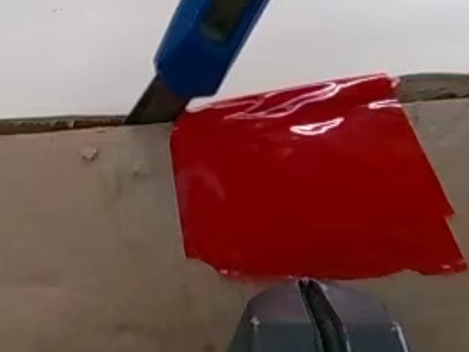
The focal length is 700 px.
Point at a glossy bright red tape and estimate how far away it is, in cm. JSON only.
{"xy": [303, 181], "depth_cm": 12.0}
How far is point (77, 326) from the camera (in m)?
0.102
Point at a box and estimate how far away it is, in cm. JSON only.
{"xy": [35, 337], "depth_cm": 10.1}
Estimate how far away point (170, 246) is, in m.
0.112
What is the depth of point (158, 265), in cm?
10.9
